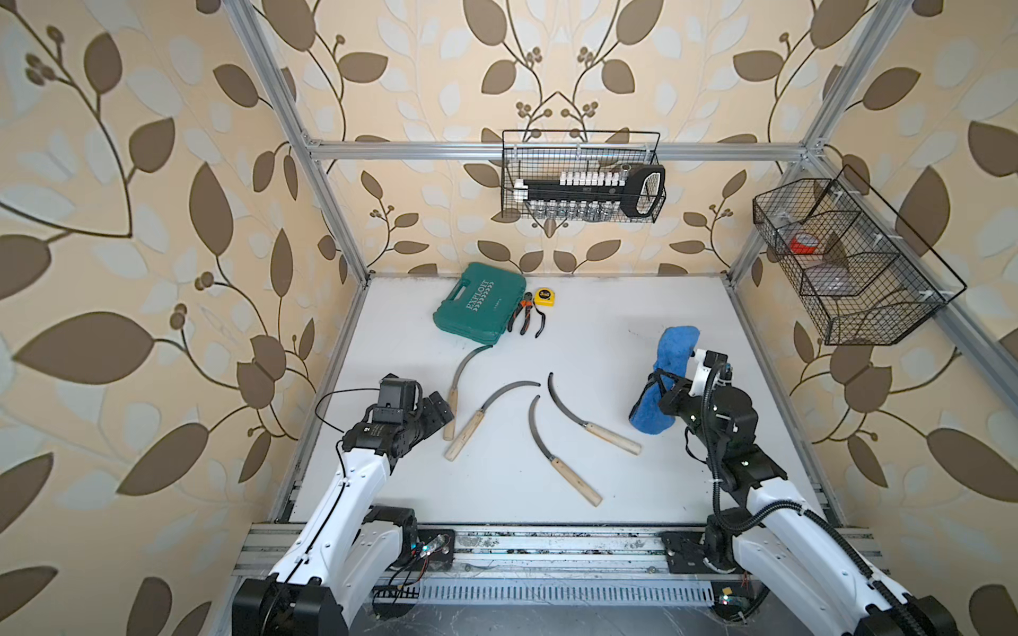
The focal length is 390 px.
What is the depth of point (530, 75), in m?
0.82
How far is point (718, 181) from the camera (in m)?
1.01
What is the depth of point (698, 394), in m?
0.72
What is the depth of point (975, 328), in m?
0.58
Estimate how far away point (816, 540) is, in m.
0.49
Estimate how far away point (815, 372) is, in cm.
93.5
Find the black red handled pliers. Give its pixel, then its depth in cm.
(528, 303), 114.4 cm
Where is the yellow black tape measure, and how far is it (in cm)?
(544, 297), 114.7 cm
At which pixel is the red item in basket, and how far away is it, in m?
(804, 243), 0.822 m
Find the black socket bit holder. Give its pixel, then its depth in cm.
(639, 190), 85.3 cm
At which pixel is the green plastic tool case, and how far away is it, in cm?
(480, 304), 109.1 cm
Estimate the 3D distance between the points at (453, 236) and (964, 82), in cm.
106.3
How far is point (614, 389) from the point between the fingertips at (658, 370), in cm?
17.5
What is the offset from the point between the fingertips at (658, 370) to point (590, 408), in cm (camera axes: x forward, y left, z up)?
11.8, 12.2, -11.0
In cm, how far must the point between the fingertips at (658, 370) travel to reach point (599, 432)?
20.6
